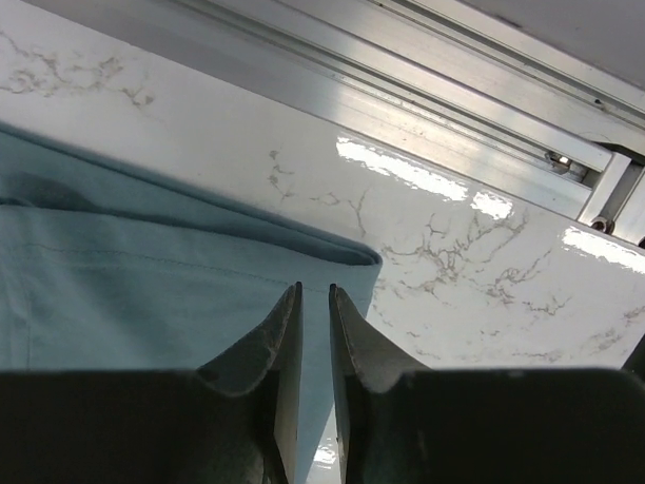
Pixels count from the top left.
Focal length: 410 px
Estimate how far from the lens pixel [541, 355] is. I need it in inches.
Approx. 8 in
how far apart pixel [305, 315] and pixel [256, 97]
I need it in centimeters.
Approx. 9 cm
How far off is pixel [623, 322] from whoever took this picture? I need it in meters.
Approx. 0.20 m
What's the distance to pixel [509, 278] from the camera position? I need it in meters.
Approx. 0.19 m
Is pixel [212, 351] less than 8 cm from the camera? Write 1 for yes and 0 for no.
0
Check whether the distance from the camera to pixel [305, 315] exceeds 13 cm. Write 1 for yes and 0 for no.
1
